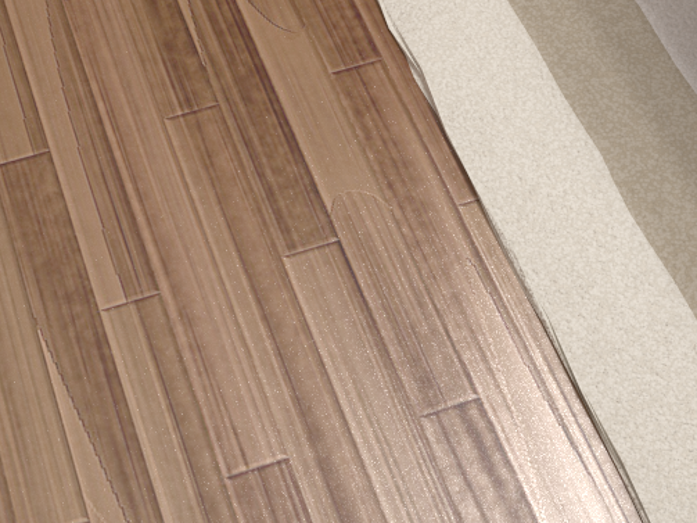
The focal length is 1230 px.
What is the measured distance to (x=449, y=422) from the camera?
155cm

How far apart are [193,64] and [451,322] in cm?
58

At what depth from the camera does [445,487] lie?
150 cm

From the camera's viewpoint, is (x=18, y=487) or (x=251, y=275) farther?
(x=251, y=275)

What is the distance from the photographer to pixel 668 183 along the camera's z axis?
1.75 metres

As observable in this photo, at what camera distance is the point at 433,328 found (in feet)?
5.34

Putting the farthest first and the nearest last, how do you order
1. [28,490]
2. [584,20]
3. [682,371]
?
[584,20]
[682,371]
[28,490]

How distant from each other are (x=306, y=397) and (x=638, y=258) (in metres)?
0.49

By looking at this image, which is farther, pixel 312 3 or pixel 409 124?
pixel 312 3

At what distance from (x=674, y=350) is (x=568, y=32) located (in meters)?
0.55

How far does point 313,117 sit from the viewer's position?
182 centimetres

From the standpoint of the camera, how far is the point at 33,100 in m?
1.82

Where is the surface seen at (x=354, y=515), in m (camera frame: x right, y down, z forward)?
(0.01, 0.31, 1.48)

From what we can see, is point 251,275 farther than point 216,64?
No

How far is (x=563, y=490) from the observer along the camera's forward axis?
151cm

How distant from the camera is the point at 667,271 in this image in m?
1.68

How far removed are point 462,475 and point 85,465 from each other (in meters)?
0.47

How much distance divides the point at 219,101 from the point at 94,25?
251 mm

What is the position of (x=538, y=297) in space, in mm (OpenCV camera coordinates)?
(251, 49, 1647)

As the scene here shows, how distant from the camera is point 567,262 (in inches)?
66.1

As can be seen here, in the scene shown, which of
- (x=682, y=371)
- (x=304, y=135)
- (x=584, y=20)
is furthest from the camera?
(x=584, y=20)

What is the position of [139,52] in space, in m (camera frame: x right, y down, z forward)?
(-0.32, -0.32, 1.88)

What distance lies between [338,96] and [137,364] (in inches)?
20.6
